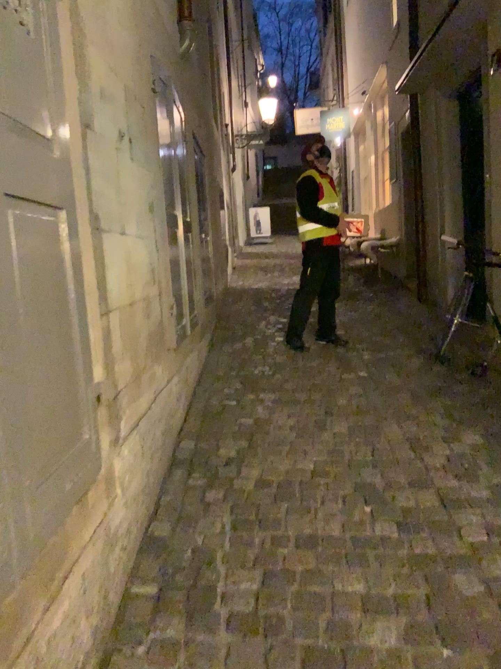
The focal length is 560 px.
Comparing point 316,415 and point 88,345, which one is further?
point 316,415

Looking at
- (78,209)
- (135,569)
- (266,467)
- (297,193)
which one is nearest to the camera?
(78,209)

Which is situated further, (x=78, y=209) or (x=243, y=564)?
(x=243, y=564)

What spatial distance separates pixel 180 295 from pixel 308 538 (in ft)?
6.11

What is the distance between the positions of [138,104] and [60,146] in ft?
3.96

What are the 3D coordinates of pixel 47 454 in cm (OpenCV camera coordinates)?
(-46, 29, 127)

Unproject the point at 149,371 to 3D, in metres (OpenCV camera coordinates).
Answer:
(-0.46, 0.20, 2.56)

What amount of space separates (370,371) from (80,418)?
2842 mm

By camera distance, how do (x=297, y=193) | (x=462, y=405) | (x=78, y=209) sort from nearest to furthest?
(x=78, y=209) → (x=462, y=405) → (x=297, y=193)

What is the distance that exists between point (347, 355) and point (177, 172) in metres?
1.94

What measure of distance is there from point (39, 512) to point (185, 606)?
2.42 feet

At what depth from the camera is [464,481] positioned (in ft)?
8.00

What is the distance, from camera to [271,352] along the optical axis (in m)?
4.63

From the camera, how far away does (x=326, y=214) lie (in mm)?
4645

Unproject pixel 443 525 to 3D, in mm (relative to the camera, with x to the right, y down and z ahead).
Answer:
(745, 759, 2131)

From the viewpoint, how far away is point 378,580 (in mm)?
1833

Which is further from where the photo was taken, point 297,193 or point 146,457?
point 297,193

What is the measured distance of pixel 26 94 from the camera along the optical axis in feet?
4.20

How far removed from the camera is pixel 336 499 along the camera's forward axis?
234cm

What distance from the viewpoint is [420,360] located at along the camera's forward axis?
416cm

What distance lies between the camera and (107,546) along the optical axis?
5.38 feet

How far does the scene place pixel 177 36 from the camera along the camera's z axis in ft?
13.5

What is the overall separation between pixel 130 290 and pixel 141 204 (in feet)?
1.60
